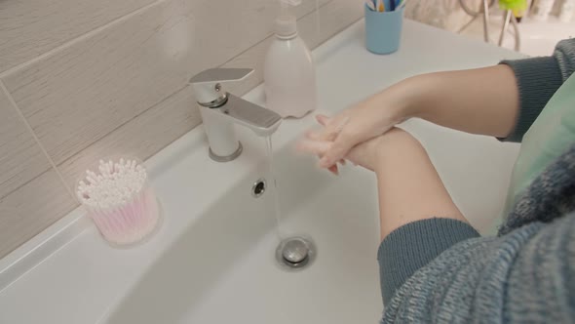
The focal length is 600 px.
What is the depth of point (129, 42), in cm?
79.6
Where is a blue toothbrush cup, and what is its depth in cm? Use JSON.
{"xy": [383, 30], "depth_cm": 107.6}
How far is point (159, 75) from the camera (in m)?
0.850
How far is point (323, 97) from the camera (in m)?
1.028
